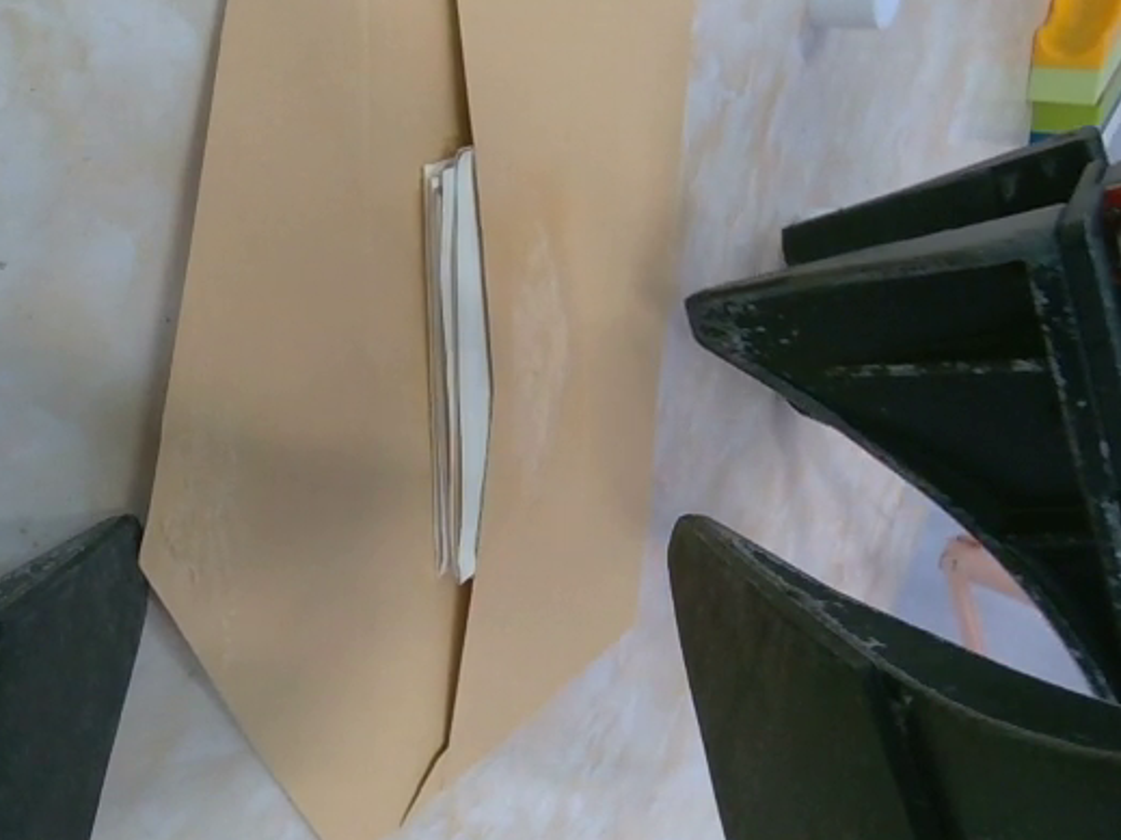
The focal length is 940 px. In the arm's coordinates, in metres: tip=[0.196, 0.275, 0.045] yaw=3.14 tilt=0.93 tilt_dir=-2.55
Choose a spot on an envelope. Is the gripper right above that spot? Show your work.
Envelope: at (458, 18)
Where the gripper would land: (267, 470)
Gap right in the image: about 0.051 m
Gap up in the image: about 0.075 m
Image right, in the arm's axes = (cos(yaw), sin(yaw)) = (cos(3.14), sin(3.14)) = (-1.000, 0.002)
Image up, in the arm's axes = (-sin(yaw), cos(yaw)) = (-0.002, -1.000)
Move = gap right * image right + gap up * image up = 0.051 * (-1.000, 0.002) + 0.075 * (-0.002, -1.000) = (-0.051, -0.075) m
New position = tip + move = (0.196, 0.275) + (-0.051, -0.075) = (0.145, 0.200) m
Distance to move = sqrt((-0.051)^2 + (-0.075)^2) = 0.091 m
Lined up (within 0.02 m)? 0.091 >= 0.02, so no
